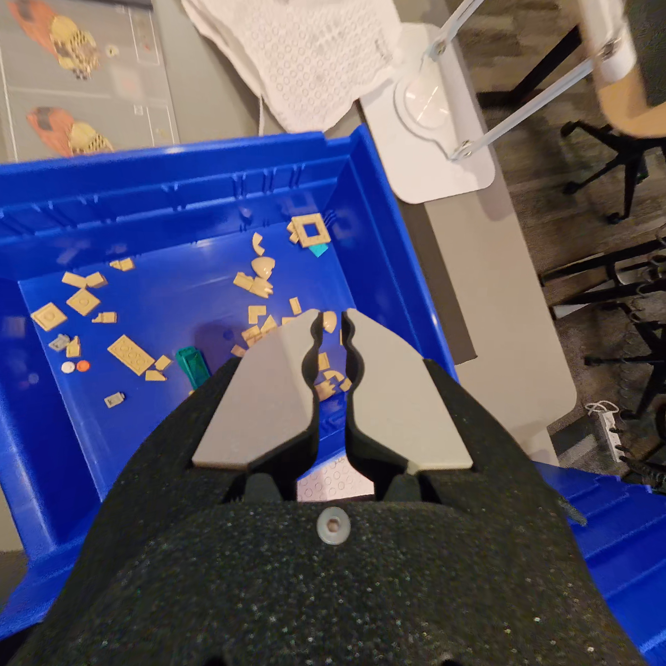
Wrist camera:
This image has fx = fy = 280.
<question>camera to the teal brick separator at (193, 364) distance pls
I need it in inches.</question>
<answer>9.4in</answer>
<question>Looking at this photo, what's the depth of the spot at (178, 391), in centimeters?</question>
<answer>24.0cm</answer>
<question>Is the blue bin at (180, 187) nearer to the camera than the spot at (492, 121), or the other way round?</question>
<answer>the blue bin at (180, 187)</answer>
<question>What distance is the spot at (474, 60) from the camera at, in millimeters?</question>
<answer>1569mm</answer>
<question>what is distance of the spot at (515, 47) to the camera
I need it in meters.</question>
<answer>1.689m</answer>
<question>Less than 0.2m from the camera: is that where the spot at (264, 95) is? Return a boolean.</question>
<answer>false</answer>
